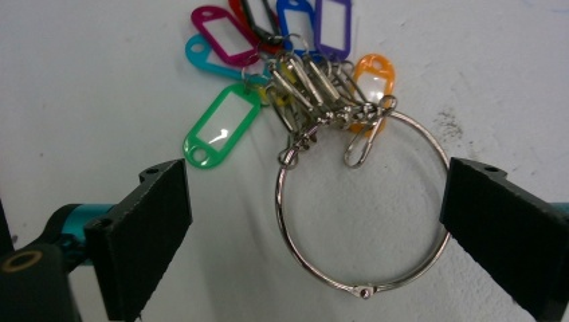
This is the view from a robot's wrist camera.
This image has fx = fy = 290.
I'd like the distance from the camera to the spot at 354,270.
13.6 centimetres.

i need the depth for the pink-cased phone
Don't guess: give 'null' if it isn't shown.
null

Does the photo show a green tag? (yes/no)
Yes.

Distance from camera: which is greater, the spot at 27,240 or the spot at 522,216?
The spot at 27,240.

